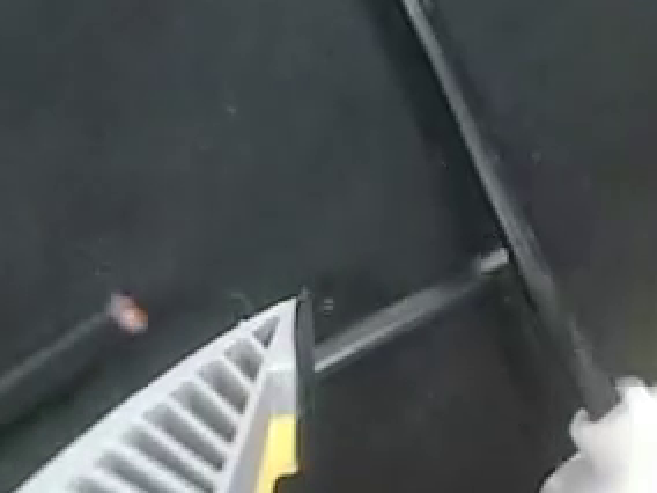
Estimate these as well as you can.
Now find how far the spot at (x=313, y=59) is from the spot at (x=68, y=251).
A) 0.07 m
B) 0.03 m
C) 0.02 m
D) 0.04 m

D)

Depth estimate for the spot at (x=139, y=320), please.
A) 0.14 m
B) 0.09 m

A)

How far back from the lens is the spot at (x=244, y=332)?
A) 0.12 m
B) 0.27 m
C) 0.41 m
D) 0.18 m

A)

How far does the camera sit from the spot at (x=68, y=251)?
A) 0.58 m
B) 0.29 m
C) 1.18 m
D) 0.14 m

D)

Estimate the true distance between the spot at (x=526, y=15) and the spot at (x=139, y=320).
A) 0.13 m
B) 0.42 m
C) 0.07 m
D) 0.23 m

C)

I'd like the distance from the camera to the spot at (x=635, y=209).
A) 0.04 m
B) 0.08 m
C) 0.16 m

C)

